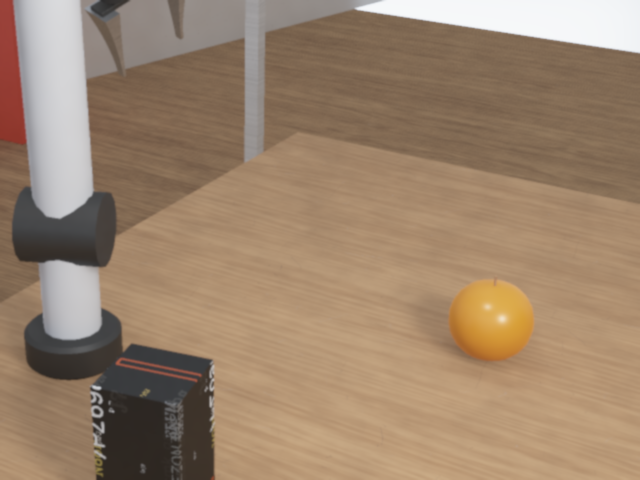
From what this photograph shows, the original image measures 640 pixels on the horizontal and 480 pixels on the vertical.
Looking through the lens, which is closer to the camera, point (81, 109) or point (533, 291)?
point (81, 109)

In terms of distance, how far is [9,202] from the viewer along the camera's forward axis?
10.471ft

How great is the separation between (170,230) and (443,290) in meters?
0.35

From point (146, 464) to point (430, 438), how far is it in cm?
26.7

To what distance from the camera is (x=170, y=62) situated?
4.60 metres

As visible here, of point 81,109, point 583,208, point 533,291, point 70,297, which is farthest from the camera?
point 583,208

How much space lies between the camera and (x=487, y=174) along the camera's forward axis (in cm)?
152.7

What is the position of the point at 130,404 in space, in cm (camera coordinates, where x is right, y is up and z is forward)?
(-13.8, -11.9, 78.3)

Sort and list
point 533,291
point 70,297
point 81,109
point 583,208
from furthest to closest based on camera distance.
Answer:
point 583,208 → point 533,291 → point 70,297 → point 81,109

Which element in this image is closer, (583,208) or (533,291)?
(533,291)

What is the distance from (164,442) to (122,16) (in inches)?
150.48

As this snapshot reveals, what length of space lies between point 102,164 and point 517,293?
103.45 inches

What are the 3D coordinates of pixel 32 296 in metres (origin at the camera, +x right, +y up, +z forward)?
(-0.308, -0.061, 1.155)

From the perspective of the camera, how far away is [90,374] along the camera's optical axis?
1.01 metres

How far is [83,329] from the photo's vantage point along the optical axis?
100.9cm

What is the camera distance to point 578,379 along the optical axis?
1.04 meters

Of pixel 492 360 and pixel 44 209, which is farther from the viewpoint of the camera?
pixel 492 360

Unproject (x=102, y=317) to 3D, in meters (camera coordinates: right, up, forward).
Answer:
(-0.211, -0.075, 1.048)

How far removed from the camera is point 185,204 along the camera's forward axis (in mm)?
1393

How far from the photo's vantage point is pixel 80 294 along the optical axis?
0.99 m

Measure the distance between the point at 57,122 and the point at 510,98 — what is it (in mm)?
3552

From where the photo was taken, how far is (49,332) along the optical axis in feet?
3.32

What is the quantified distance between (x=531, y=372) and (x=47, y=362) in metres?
0.46
